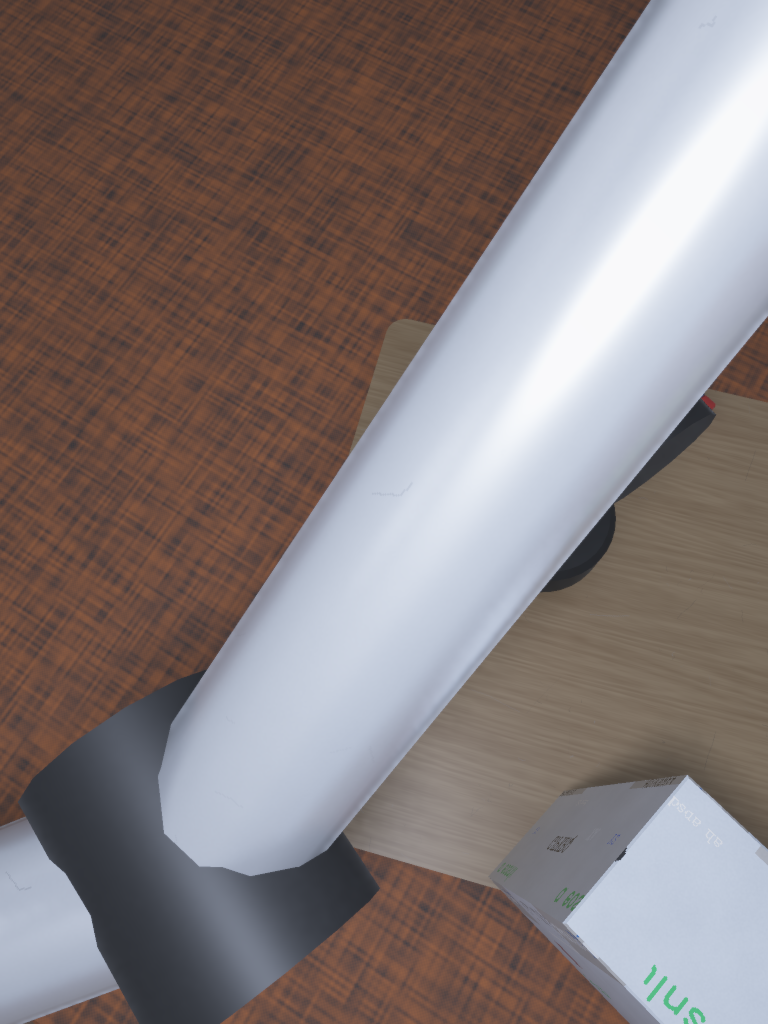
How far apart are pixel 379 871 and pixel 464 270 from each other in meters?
0.378

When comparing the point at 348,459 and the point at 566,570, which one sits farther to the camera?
the point at 566,570

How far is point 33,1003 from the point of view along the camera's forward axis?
19.8 centimetres

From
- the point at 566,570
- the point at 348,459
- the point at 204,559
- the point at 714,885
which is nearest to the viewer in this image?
the point at 348,459

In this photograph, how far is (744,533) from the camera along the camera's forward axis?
1.704 ft

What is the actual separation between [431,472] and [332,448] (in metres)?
0.397

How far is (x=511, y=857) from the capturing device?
0.442 metres

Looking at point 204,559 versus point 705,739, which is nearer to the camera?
point 705,739

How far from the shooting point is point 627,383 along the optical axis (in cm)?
13.6

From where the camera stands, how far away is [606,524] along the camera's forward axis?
19.08 inches

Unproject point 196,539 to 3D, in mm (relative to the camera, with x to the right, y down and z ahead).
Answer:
(-113, 17, 521)

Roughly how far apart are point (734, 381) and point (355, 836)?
1.189 feet

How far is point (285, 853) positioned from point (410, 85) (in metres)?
0.595

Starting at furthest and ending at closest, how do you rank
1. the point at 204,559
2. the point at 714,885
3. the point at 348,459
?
1. the point at 204,559
2. the point at 714,885
3. the point at 348,459

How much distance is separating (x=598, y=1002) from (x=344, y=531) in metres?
0.391

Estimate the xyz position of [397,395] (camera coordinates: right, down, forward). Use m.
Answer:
(0.002, -0.021, 0.157)

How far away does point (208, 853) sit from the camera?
0.589 feet

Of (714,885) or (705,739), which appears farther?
(705,739)

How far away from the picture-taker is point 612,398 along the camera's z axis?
0.137 metres

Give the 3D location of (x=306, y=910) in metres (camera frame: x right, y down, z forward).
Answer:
(-0.016, 0.084, 0.182)

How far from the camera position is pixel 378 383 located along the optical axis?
1.814 feet

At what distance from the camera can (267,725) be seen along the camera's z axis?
168mm

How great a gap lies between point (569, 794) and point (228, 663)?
1.042ft
